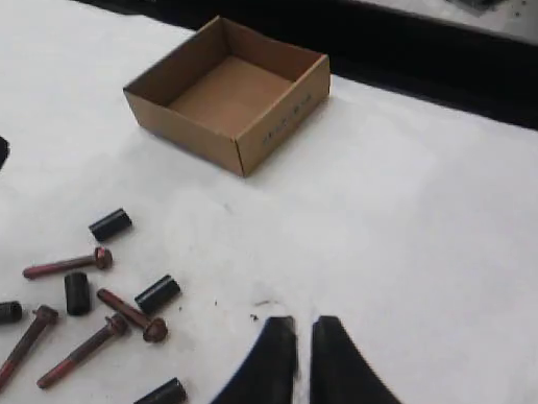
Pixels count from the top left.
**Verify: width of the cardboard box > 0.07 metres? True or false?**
True

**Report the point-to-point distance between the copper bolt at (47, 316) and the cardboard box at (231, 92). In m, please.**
Approx. 0.305 metres

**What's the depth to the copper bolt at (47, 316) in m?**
Approx. 0.411 metres

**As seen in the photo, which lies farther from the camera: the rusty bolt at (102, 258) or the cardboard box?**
The cardboard box

